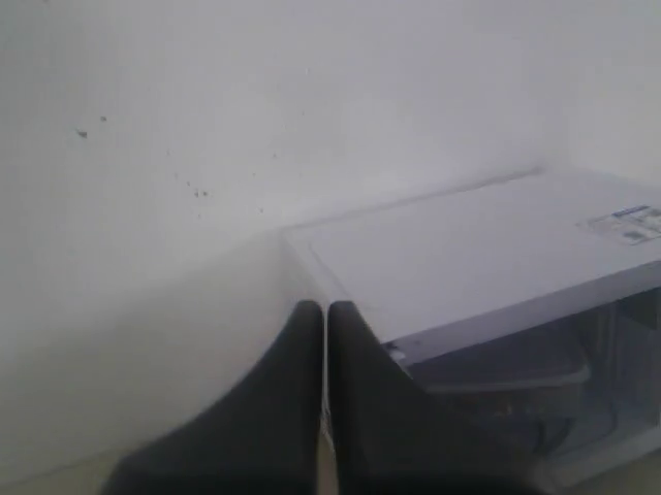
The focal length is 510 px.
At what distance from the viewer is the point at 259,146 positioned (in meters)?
0.553

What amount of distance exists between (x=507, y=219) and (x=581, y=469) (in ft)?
0.826

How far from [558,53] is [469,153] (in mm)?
160

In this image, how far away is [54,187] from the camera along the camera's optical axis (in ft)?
1.652

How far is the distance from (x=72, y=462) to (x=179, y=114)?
1.499ft

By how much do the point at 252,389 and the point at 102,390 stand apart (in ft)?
2.050

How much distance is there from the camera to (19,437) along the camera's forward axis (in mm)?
605

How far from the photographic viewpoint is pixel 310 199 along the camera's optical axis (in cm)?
59.9

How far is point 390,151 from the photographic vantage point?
60.8cm

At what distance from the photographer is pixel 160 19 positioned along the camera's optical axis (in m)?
0.477

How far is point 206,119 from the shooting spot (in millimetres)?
523

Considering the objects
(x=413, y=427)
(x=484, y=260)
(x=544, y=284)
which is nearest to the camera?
(x=413, y=427)

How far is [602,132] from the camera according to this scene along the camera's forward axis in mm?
707

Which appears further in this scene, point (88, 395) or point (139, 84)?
point (88, 395)

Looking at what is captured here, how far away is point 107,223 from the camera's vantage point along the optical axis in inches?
21.04

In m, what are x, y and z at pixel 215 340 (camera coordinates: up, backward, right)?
(-0.146, -0.642, -0.143)

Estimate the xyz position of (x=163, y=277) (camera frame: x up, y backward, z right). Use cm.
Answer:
(-6.1, -58.3, -18.8)

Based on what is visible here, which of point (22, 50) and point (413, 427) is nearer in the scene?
point (413, 427)

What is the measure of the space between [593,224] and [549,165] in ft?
0.716

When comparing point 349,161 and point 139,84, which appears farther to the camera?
point 349,161

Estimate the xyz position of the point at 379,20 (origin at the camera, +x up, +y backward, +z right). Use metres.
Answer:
(0.217, -0.543, 0.054)

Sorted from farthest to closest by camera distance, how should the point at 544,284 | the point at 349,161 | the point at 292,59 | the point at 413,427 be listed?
the point at 349,161 > the point at 292,59 > the point at 544,284 > the point at 413,427

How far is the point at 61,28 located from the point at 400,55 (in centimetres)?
33.4
